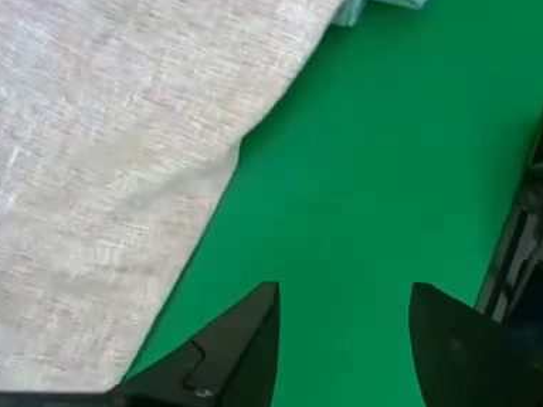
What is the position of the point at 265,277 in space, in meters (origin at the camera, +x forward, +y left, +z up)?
(0.272, 0.003, -0.044)

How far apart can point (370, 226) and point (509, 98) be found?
0.433 feet

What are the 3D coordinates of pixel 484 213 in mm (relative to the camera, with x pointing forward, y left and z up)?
(291, -138, -7)

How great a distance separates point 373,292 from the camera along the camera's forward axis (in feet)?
0.91

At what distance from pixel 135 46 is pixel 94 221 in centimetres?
10.0

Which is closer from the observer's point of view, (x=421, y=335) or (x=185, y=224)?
(x=421, y=335)

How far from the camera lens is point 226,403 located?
0.06 metres

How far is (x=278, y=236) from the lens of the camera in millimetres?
276

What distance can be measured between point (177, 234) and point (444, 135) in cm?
18.0

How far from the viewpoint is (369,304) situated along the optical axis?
27.6cm

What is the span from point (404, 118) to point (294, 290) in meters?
0.13

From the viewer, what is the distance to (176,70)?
0.847 feet

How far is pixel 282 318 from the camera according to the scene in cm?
27.0

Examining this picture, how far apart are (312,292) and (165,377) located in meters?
0.22

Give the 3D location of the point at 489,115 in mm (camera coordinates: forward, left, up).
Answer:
(302, -145, 58)

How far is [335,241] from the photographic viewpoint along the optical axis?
10.99 inches

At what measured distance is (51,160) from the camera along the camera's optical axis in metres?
0.25

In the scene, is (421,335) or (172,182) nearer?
(421,335)

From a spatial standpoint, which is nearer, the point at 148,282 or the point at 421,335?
the point at 421,335

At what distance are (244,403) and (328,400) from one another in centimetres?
21.6

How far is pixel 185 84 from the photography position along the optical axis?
25.7 centimetres
